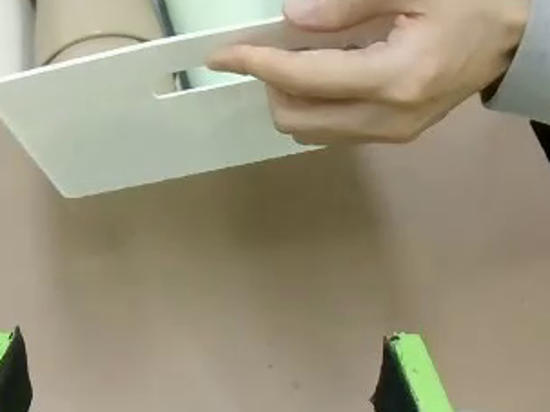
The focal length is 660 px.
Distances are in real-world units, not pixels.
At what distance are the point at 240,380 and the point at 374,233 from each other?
17.8 centimetres

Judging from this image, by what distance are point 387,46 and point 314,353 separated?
1.052 ft

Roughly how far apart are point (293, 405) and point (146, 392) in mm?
118

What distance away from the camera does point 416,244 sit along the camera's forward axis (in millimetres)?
582

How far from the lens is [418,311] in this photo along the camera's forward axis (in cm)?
55.3

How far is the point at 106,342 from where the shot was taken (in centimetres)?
52.3

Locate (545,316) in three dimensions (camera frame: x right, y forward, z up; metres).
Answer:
(0.247, 0.556, -0.101)

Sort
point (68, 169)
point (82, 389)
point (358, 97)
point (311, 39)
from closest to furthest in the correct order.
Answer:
point (358, 97), point (311, 39), point (68, 169), point (82, 389)

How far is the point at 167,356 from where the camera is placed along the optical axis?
521 mm

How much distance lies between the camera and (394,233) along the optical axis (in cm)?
58.7

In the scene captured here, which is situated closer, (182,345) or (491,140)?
(182,345)

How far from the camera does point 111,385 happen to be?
0.51 metres

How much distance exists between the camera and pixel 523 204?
0.61 metres

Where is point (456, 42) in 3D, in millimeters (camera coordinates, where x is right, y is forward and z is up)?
(80, 269, 68)

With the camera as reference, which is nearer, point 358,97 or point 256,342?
point 358,97

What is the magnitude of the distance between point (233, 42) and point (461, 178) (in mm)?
381

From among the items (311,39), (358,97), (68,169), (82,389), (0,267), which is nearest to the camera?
(358,97)

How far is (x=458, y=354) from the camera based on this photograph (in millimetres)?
536

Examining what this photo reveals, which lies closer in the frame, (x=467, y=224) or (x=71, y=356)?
(x=71, y=356)

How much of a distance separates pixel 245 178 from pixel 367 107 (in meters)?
0.32

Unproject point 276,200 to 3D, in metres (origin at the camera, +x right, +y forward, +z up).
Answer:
(0.002, 0.594, 0.005)

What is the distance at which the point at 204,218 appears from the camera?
0.58m

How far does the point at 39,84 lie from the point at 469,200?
17.12 inches
